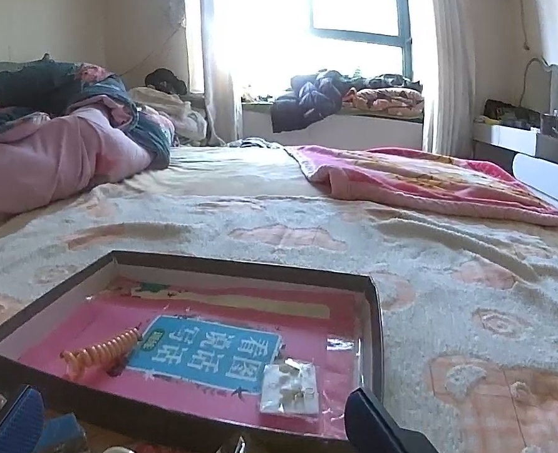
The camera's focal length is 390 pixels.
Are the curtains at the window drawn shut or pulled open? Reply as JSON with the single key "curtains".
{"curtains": "open"}

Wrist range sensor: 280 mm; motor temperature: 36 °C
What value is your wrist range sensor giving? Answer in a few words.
280 mm

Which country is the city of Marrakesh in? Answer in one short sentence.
Marrakesh is in Morocco.

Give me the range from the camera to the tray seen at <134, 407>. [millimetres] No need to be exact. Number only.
197

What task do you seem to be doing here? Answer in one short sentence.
You seem to be sorting or picking up small items in and around a shallow box on a bed.

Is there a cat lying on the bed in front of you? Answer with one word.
No

